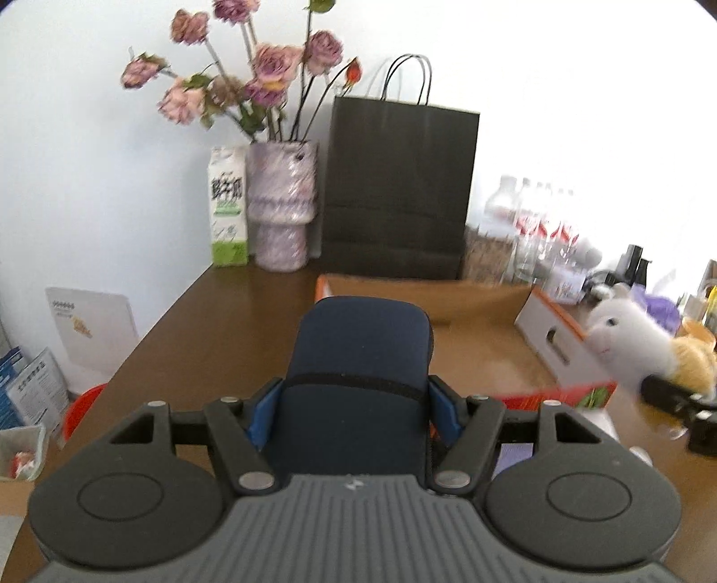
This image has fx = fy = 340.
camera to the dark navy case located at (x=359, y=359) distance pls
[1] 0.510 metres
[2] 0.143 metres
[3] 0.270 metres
[2] 0.143 metres
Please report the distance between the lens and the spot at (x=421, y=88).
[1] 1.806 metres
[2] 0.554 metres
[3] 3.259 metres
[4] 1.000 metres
[2] 0.554 metres
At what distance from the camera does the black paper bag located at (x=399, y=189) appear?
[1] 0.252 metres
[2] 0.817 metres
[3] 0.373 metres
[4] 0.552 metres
[4] 0.552 metres
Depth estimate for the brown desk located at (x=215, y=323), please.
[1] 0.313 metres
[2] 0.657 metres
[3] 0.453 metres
[3] 0.453 metres
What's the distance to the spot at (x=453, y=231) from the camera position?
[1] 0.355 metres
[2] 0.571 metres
[2] 0.571 metres
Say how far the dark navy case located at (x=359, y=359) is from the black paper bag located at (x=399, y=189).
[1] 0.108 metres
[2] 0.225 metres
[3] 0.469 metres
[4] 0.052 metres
[3] 0.469 metres
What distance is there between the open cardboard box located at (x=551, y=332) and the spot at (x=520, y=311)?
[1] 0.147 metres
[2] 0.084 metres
[2] 0.084 metres
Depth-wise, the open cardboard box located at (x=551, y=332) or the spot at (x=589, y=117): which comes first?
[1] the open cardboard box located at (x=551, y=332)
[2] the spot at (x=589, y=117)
[1] the open cardboard box located at (x=551, y=332)
